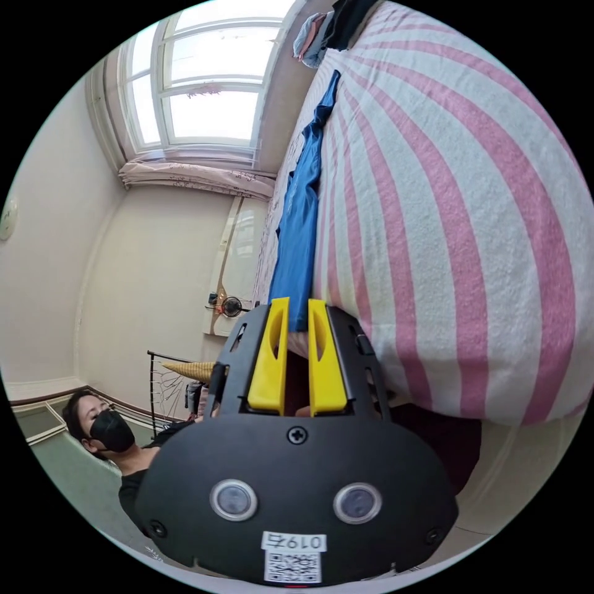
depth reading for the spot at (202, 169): 246 centimeters
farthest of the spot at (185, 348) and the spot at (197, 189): the spot at (197, 189)
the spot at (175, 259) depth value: 267 centimeters
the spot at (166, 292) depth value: 253 centimeters
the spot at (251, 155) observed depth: 258 centimeters
